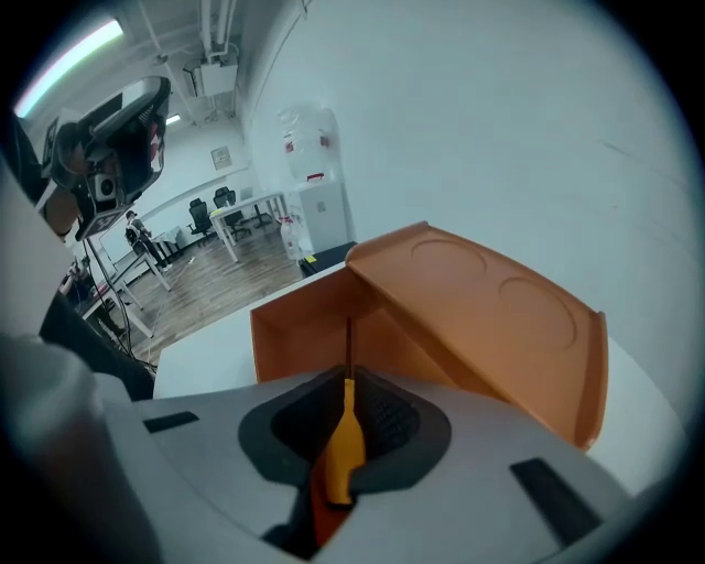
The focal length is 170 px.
[INFO] the surface at column 299, row 321 z-depth (m): 0.19
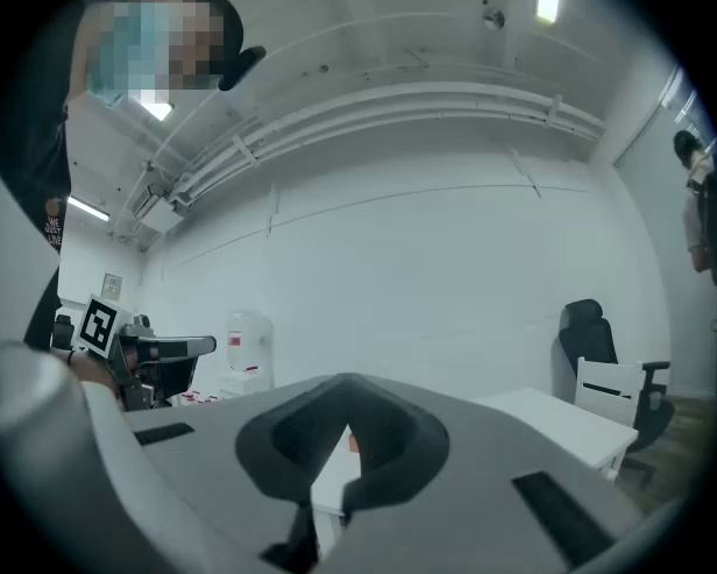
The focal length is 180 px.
[INFO] the surface at column 398, row 342 z-depth (m): 1.06
